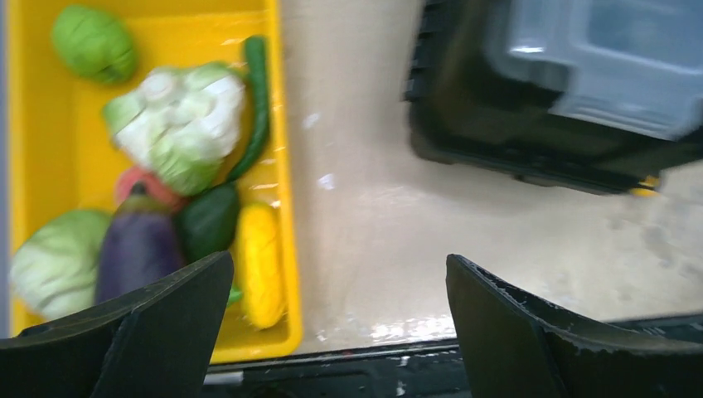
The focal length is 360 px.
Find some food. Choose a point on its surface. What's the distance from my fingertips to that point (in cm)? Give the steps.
Where the fingertips would meet: at (338, 259), depth ~ 14.8 cm
Food: at (55, 260), depth ~ 27.4 cm
Ahead = object depth - fingertip depth = 27.4 - 14.8 = 12.6 cm
Right of the fingertips ~ -22.6 cm
Down from the fingertips ~ 2.2 cm
Total distance = sqrt(ahead**2 + right**2 + down**2) = sqrt(12.6**2 + (-22.6)**2 + 2.2**2) = 26.0 cm
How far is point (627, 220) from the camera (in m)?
0.399
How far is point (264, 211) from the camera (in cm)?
34.4
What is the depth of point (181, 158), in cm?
30.3
